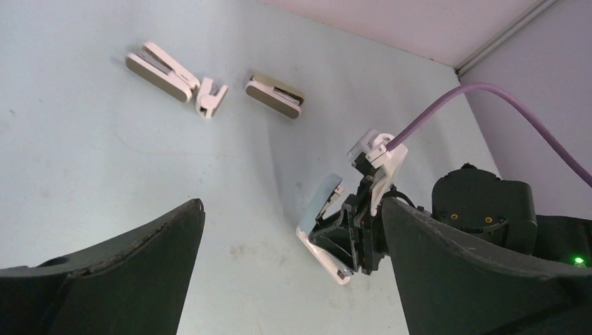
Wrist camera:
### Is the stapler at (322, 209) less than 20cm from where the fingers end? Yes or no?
no

